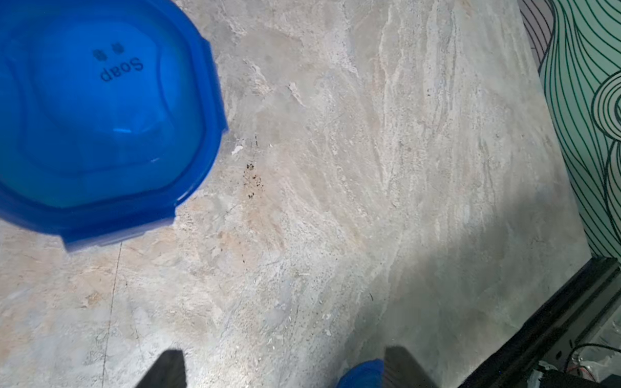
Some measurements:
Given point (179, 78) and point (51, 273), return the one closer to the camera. Point (179, 78)
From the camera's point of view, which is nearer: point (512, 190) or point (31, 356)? Point (31, 356)
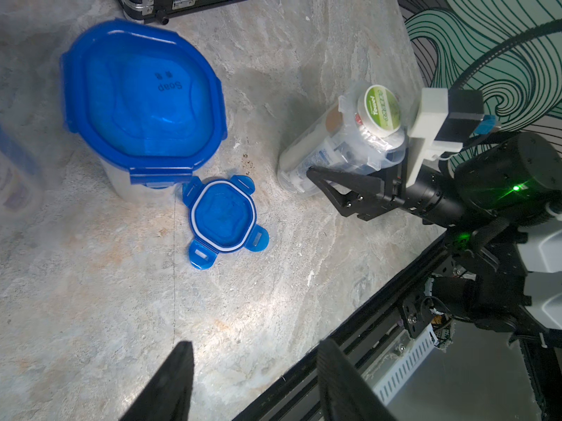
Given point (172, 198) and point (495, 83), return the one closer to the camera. Point (172, 198)
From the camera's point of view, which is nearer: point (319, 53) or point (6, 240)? Point (6, 240)
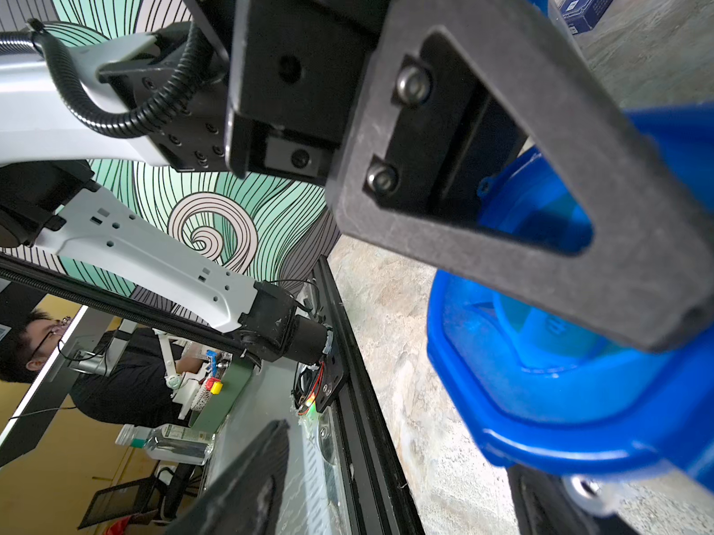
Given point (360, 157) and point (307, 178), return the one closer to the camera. Point (360, 157)
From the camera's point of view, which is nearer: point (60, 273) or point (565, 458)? Point (565, 458)
